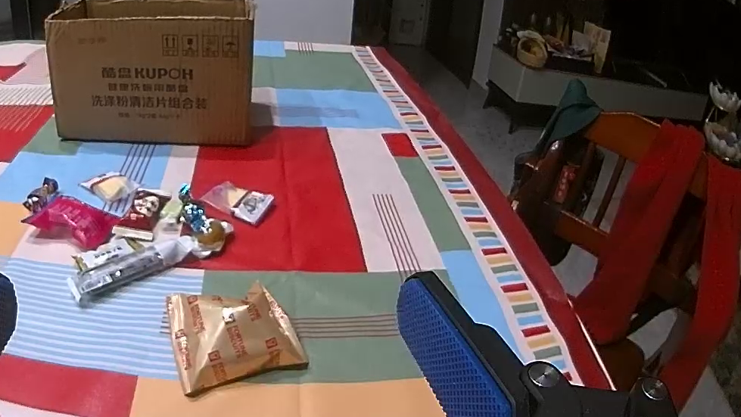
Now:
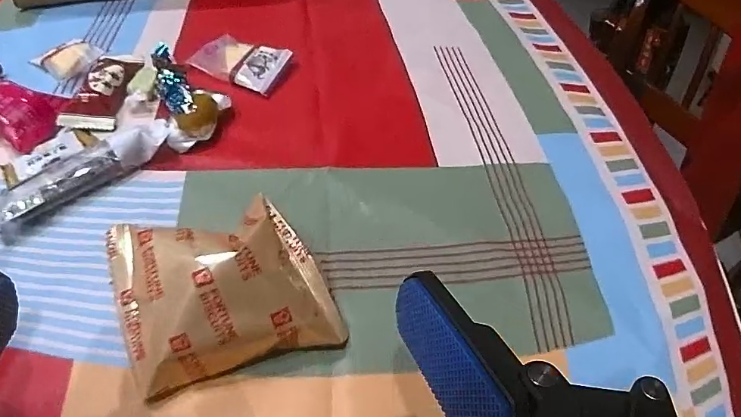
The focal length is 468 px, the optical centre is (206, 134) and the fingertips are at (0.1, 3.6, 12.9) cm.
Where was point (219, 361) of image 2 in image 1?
[234, 370]
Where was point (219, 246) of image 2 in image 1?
[237, 303]
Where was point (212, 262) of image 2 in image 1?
[233, 311]
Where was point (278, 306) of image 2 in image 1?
[270, 336]
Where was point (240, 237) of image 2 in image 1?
[248, 299]
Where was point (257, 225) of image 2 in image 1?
[257, 295]
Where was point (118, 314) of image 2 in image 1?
[171, 345]
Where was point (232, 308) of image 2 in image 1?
[245, 337]
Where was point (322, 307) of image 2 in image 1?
[293, 344]
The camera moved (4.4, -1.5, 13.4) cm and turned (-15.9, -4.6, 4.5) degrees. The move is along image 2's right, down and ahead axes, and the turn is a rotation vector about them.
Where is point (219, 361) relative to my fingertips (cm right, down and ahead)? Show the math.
Same point in image 1: (234, 370)
Lens distortion: too large to triangulate
Estimated depth ≈ 15.2 cm
Right of the camera ≈ 0.4 cm
Down from the camera ≈ 8.0 cm
Offset = (right, down, depth) − fingertips = (0.4, 8.0, 15.2) − (0.1, 3.6, 12.9) = (0.3, 4.4, 2.3) cm
Between the fingers? no
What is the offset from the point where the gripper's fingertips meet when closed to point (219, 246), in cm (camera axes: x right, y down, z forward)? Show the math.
Same point in image 1: (237, 303)
Lens distortion: too large to triangulate
Estimated depth ≈ 15.9 cm
Right of the camera = (x − centre x) × depth / focal length = (219 − 206) × 15.9 / 468 = 0.4 cm
Down from the camera = (y − centre y) × depth / focal length = (246 − 134) × 15.9 / 468 = 3.8 cm
Offset = (right, down, depth) − fingertips = (0.4, 3.8, 15.9) − (0.1, 3.6, 12.9) = (0.3, 0.2, 3.0) cm
Between the fingers? no
